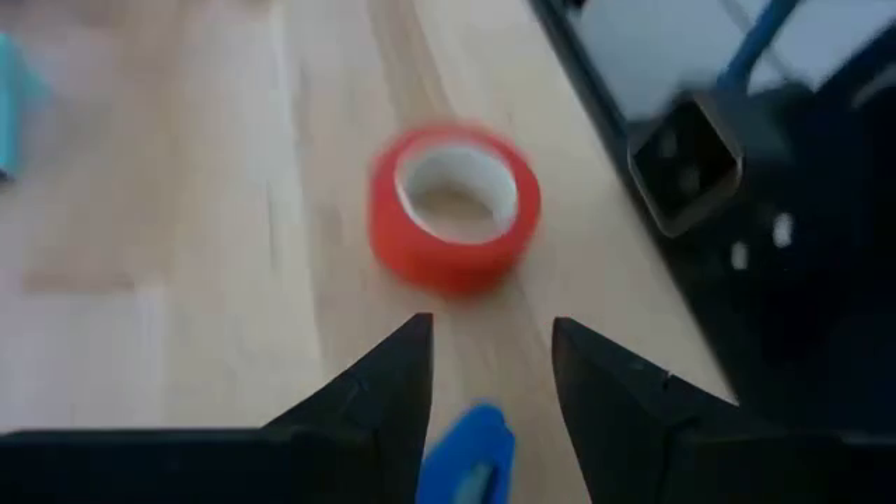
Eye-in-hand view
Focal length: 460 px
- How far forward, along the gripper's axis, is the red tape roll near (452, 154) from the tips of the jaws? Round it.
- 3 in
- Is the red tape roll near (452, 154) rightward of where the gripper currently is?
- nope
